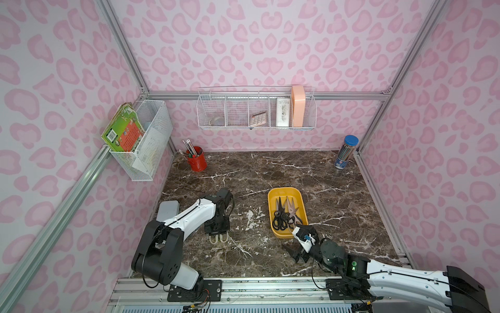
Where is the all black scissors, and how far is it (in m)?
(281, 217), 0.916 m
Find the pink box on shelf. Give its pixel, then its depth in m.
(298, 99), 0.830 m
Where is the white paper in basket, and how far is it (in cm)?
(151, 144), 87.1 cm
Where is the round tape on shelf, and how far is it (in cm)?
(216, 121), 94.5 cm
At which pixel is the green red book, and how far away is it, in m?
(123, 130), 0.732 m
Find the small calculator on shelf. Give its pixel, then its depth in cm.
(258, 119), 96.2 cm
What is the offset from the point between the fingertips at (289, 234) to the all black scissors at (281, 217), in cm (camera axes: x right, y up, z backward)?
-1.6, 3.3, -13.9
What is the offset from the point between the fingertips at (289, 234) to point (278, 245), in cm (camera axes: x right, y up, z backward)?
-3.6, -8.0, -8.6
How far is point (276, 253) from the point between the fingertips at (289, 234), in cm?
13.3
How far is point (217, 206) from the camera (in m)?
0.649
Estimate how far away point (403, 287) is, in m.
0.524
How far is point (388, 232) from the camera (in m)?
0.911
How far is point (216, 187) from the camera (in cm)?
106.2
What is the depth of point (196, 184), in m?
1.078
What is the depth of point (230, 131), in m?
1.173
